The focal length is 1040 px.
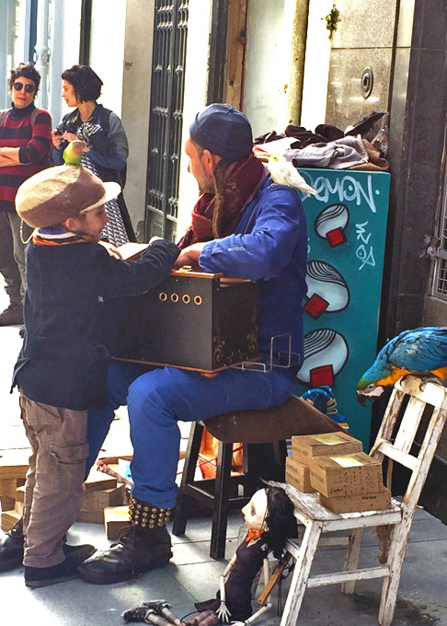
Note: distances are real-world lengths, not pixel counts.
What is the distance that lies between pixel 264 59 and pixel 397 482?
410 centimetres

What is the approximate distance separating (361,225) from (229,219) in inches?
35.9

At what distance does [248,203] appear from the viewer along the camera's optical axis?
416 centimetres

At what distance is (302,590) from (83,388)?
1084mm

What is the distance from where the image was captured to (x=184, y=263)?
4.00m

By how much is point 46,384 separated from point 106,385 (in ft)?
0.78

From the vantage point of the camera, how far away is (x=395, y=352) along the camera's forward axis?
13.4ft

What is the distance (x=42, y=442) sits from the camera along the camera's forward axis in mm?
3900

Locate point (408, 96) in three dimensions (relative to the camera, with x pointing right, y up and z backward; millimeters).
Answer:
(846, 989, -4738)

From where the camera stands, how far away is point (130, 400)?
3932 millimetres

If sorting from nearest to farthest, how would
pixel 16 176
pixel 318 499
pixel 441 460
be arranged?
pixel 318 499 → pixel 441 460 → pixel 16 176

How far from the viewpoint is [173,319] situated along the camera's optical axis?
3.91 meters

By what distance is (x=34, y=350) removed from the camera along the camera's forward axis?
3.82 metres

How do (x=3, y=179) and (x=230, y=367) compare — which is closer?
(x=230, y=367)

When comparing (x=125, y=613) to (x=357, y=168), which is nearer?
(x=125, y=613)

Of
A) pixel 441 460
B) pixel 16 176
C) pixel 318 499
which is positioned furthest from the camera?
pixel 16 176

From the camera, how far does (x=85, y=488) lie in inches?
174

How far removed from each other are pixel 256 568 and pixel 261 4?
5.43 m

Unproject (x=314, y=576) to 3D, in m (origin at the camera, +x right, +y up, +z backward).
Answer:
(0.31, -0.90, -3.53)

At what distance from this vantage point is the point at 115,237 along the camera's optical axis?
6688 mm

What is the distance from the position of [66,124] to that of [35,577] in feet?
15.1

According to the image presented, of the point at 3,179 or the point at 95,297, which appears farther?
the point at 3,179

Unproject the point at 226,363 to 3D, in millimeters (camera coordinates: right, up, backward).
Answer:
(12, -189, -3922)
